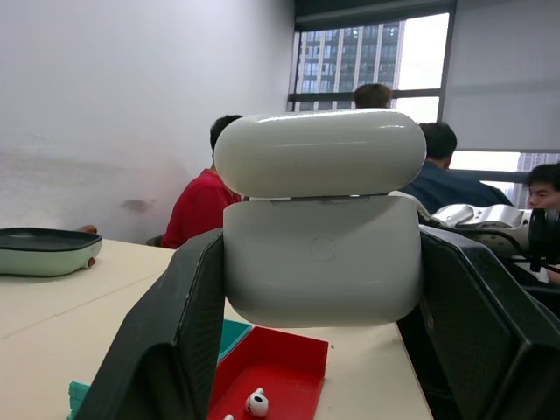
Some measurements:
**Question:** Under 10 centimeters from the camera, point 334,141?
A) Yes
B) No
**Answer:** A) Yes

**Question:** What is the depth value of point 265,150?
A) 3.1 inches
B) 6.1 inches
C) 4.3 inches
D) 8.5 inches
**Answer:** A) 3.1 inches

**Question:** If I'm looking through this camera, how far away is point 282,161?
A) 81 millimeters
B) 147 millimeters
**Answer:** A) 81 millimeters

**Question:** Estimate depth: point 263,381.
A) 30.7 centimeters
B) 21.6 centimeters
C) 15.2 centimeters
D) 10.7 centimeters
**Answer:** A) 30.7 centimeters

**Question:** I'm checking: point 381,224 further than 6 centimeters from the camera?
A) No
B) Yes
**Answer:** B) Yes

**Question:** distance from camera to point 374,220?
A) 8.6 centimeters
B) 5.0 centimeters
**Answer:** A) 8.6 centimeters

